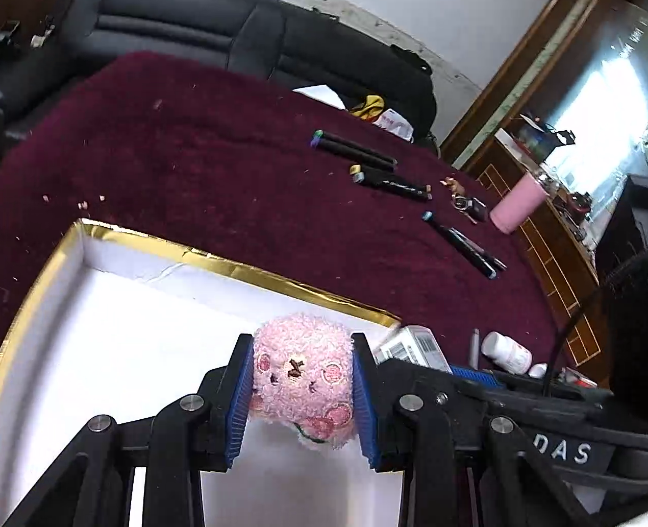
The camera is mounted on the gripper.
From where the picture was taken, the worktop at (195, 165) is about 27 centimetres away.
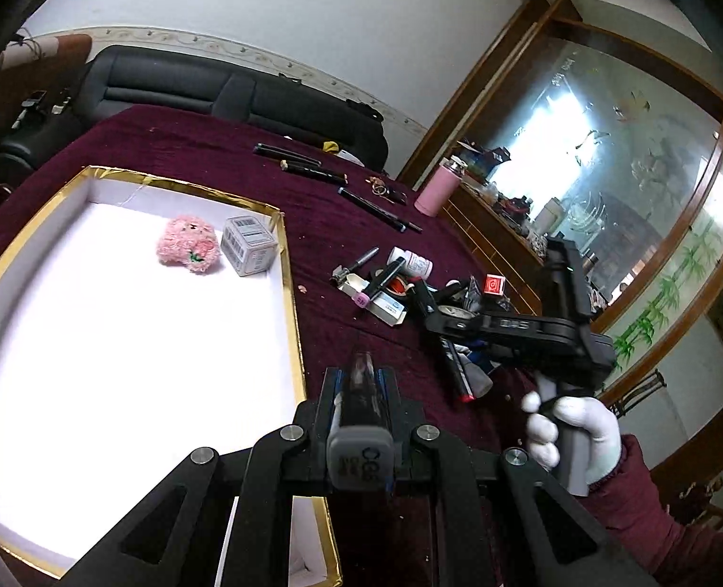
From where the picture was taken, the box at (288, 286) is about 22 centimetres away.
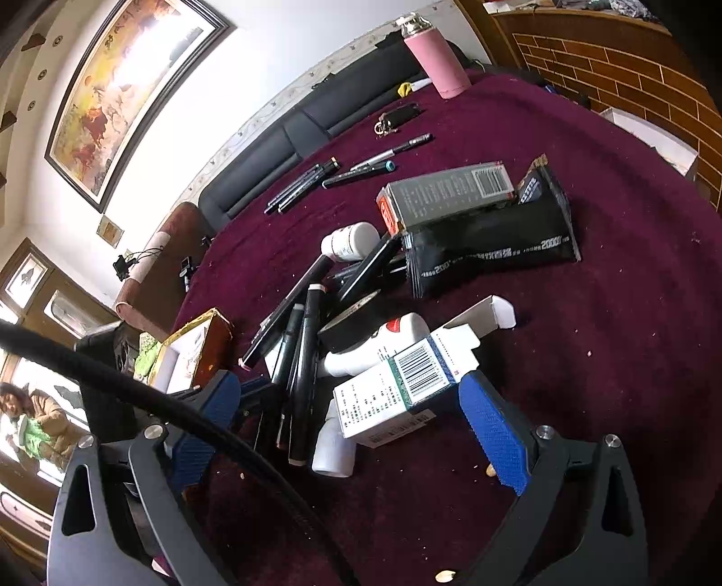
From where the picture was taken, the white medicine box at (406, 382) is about 14 centimetres away.
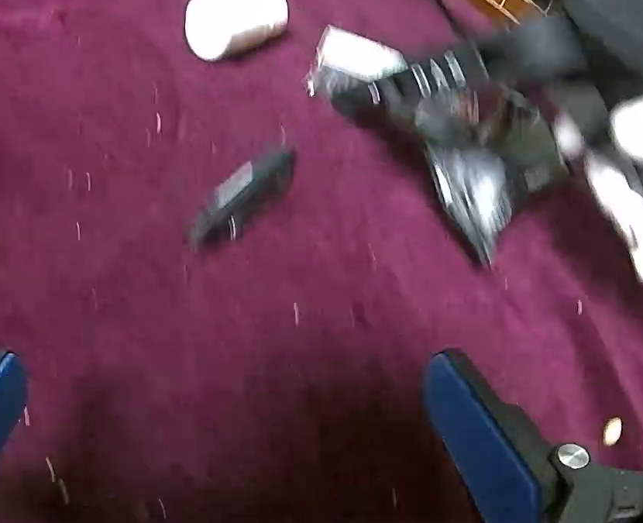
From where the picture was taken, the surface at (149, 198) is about 19 centimetres away.
